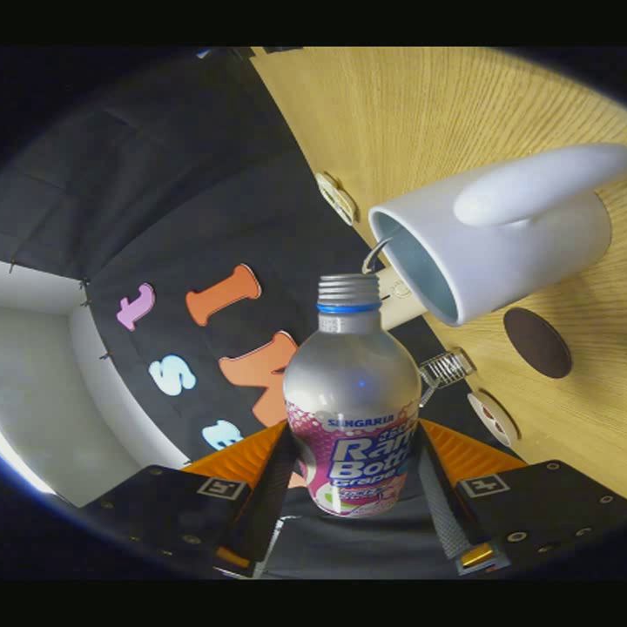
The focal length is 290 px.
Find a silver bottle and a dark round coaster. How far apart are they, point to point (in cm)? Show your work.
Silver bottle: at (351, 373), depth ≈ 10.3 cm
Dark round coaster: at (536, 340), depth ≈ 18.0 cm
Difference in the image plane ≈ 14.3 cm
Depth difference = 18.0 − 10.3 = 7.7 cm
Distance = √(difference in the image plane² + depth difference²) = √(14.3² + 7.7²) = 16.2 cm
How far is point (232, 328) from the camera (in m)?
0.86
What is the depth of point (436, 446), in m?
0.11
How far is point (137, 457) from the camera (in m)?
1.08
